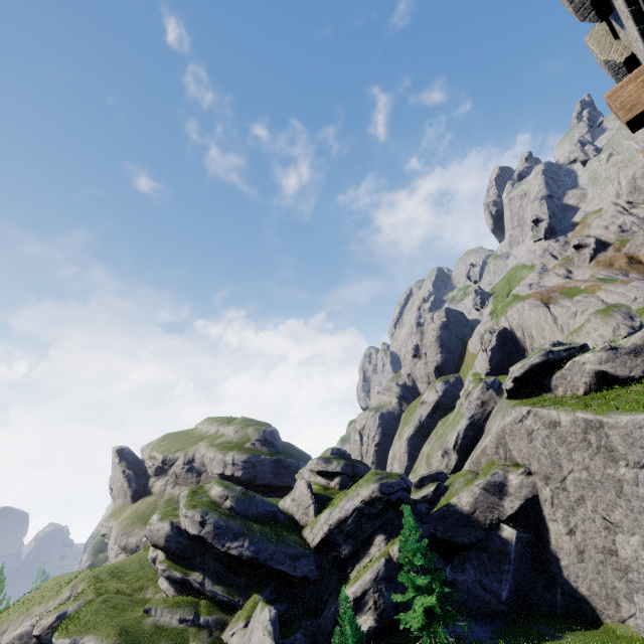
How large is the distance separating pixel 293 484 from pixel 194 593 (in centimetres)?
2812

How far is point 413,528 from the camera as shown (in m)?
25.4

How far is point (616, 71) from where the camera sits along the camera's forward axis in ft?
32.3

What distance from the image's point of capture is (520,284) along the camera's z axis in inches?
3056

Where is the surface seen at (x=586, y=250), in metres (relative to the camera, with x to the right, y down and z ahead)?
(55.63, -15.15, 67.81)

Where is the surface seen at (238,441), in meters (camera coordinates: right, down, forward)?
(-16.40, 23.56, 63.62)

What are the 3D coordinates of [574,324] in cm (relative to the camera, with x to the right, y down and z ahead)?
(4058, 41, 5184)

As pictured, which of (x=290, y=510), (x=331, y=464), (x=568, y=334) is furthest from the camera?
(x=568, y=334)

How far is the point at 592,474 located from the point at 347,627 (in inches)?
1015

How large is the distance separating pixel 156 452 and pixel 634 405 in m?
74.6

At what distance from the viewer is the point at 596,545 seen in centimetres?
2772

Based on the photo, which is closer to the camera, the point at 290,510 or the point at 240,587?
the point at 240,587

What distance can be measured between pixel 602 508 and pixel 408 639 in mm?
20043

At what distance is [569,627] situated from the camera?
27.2m

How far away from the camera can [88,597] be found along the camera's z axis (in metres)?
34.4

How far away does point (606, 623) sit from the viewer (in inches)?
1043

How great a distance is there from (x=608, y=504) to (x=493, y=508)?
32.6 ft

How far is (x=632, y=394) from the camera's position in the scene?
94.2ft

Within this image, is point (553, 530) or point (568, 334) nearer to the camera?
point (553, 530)

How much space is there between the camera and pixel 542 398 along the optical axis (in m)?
34.7

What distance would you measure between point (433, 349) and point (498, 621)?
54.7 m

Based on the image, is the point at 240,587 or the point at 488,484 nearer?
the point at 240,587

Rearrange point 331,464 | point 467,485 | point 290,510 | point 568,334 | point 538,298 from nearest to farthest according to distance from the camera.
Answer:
1. point 467,485
2. point 290,510
3. point 331,464
4. point 568,334
5. point 538,298
